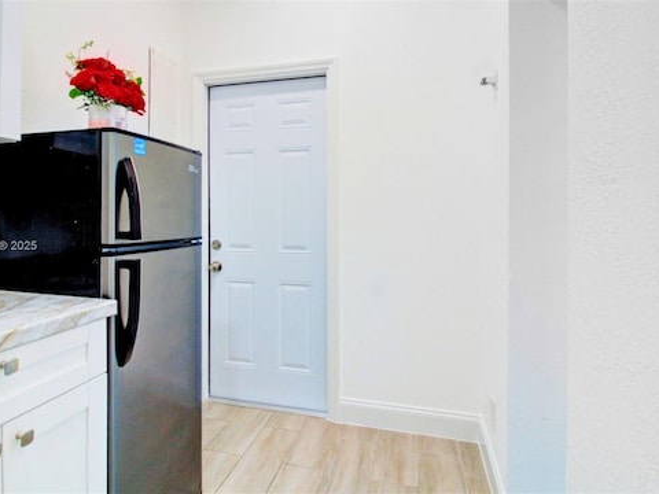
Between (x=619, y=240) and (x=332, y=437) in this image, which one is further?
(x=332, y=437)

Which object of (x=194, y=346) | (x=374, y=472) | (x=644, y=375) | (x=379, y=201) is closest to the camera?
(x=644, y=375)

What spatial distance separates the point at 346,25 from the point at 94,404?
2.35 m

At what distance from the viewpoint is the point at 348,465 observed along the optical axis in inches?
81.9

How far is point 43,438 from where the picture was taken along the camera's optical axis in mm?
986

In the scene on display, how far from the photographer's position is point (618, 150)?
690 mm

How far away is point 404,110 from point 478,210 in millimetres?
709

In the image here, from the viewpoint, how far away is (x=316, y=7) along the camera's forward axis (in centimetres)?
252

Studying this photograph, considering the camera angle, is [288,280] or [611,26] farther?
[288,280]

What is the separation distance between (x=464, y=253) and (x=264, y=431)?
5.06 feet

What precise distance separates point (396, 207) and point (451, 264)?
0.45 m

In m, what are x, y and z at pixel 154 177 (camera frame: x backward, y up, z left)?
(-1.44, 0.25, 0.63)

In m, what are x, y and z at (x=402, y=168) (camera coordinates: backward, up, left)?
(-2.44, 0.46, -0.42)

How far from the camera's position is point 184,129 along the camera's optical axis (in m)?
2.68

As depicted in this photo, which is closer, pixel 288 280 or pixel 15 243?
pixel 15 243

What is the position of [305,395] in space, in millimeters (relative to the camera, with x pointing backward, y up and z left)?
(-2654, -956, 160)

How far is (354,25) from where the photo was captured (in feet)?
8.12

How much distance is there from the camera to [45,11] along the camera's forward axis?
1.70 metres

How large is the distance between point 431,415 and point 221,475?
3.94 feet

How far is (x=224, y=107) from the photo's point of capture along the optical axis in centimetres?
273

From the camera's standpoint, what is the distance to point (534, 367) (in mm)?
1588

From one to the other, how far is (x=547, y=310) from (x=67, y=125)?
2178mm

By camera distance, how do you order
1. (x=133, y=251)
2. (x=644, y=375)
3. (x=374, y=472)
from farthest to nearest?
(x=374, y=472) → (x=133, y=251) → (x=644, y=375)
